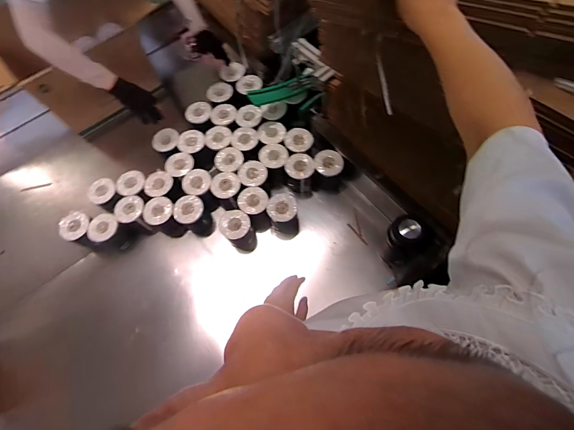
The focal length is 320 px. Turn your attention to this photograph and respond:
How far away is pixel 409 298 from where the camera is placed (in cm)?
30.6

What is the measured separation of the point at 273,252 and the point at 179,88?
101.9 cm

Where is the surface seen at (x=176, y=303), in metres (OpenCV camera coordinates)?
(-0.376, 0.300, 1.073)

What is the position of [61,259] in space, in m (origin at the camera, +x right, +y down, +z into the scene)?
(-0.789, 0.156, 1.104)

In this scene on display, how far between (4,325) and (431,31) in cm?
143.7

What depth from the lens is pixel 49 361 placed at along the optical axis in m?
1.048

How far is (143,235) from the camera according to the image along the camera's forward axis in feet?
3.610

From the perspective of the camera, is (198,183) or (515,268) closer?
(515,268)

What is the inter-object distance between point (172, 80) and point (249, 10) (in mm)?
742

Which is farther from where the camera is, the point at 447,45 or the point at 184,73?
the point at 184,73

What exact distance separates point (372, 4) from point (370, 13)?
0.095ft

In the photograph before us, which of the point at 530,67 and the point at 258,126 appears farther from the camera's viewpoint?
the point at 258,126

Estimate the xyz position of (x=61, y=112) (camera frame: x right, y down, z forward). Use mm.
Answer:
(-866, -395, 1209)

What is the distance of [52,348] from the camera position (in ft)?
3.475

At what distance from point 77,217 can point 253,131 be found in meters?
0.632

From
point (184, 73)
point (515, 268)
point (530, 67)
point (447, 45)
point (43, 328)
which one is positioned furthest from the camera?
point (184, 73)

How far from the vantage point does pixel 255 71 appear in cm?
117.3

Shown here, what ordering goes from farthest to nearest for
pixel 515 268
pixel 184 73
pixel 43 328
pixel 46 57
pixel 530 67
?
1. pixel 184 73
2. pixel 43 328
3. pixel 46 57
4. pixel 530 67
5. pixel 515 268

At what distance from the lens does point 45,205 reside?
3.711 feet

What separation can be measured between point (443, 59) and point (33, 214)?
1.314 metres

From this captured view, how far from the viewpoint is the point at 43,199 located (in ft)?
3.749

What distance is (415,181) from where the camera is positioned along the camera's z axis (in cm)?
85.5

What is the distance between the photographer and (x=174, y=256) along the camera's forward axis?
3.572ft
